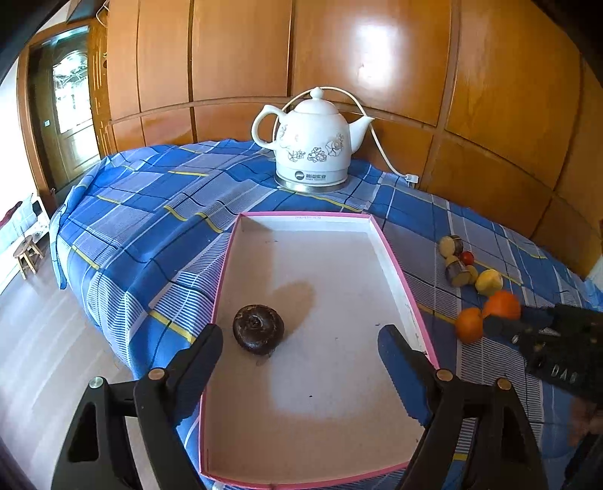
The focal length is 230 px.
Which of these is closer to the viewer: the white kettle at pixel (313, 152) or point (132, 172)?
A. the white kettle at pixel (313, 152)
B. point (132, 172)
A. the white kettle at pixel (313, 152)
Which of these is closer to the viewer: point (377, 221) or point (433, 381)?
A. point (433, 381)
B. point (377, 221)
A. point (433, 381)
Which of these is closer to the viewer: point (348, 360) or point (424, 227)?
A. point (348, 360)
B. point (424, 227)
A. point (348, 360)
At what distance from the camera does point (472, 116) appear?
A. 333 millimeters
B. 165 millimeters
A. 333 millimeters
Please verify whether the lens is less than 100 millimeters from point (282, 218).
A. Yes
B. No
B. No
Distance between point (424, 227) and the white kettle at pixel (313, 152) please
A. 399 millimeters
B. 236 millimeters
C. 674 millimeters
B. 236 millimeters
What's the 3D distance point (472, 116) to point (348, 360)?
A. 296 millimeters
B. 561 millimeters
C. 156 millimeters
B. 561 millimeters
